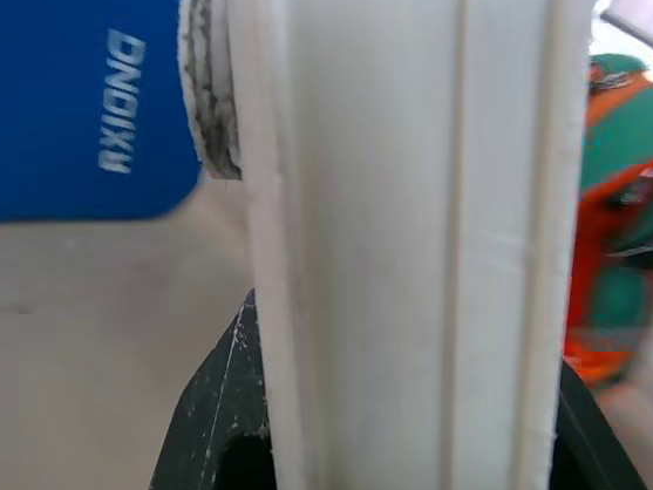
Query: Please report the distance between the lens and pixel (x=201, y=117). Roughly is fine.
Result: 6 cm
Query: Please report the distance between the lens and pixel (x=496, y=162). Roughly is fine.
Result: 6 cm
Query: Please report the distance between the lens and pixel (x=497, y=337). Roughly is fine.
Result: 6 cm
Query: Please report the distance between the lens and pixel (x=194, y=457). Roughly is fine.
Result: 6 cm
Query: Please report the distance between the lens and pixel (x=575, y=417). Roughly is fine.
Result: 7 cm
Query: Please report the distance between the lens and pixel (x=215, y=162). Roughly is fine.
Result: 6 cm
